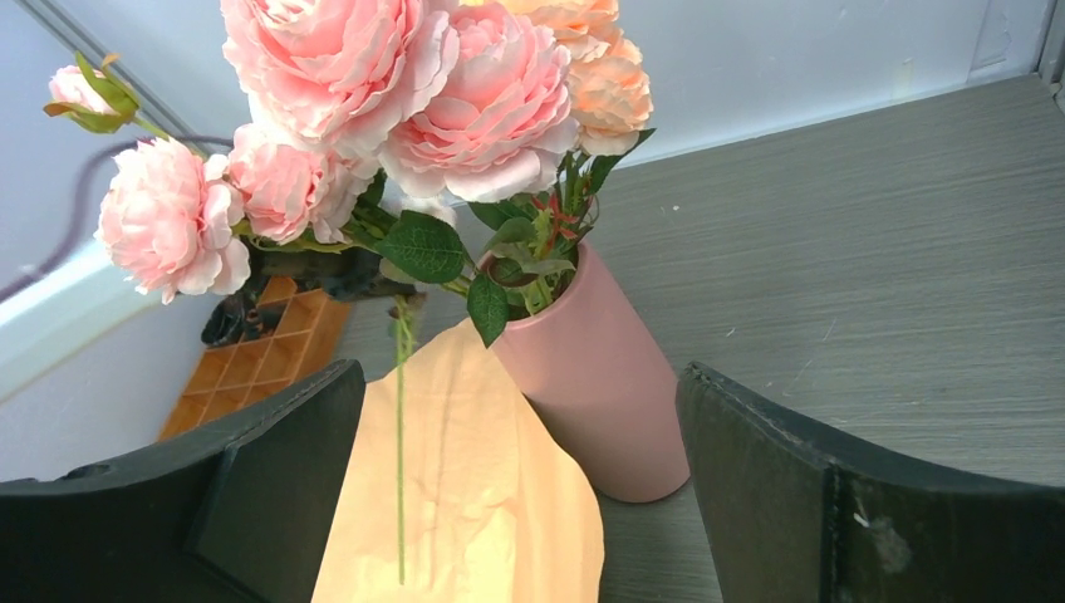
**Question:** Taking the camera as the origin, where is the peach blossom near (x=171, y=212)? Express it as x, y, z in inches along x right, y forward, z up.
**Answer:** (-5.6, 8.5, 1.5)

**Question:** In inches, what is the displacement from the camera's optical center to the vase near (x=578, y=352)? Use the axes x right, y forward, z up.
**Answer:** (1.3, 13.4, -1.1)

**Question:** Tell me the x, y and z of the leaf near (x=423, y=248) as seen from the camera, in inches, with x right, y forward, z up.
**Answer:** (-2.1, 11.1, 1.2)

